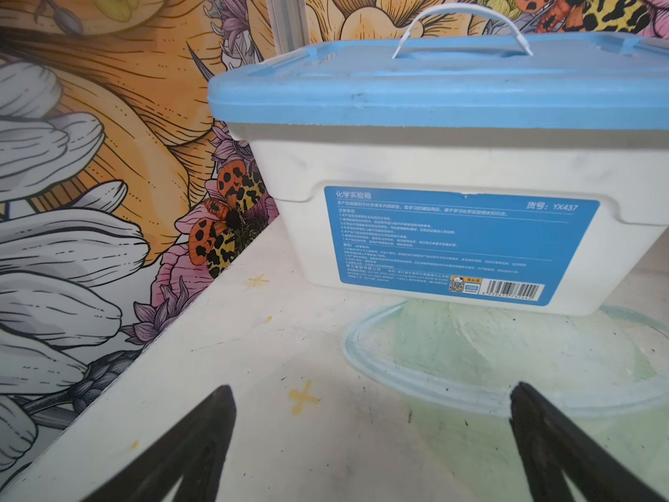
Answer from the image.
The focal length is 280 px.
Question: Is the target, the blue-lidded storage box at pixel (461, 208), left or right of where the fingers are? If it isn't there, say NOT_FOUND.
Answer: Right

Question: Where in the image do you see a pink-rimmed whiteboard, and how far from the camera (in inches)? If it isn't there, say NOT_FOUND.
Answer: NOT_FOUND

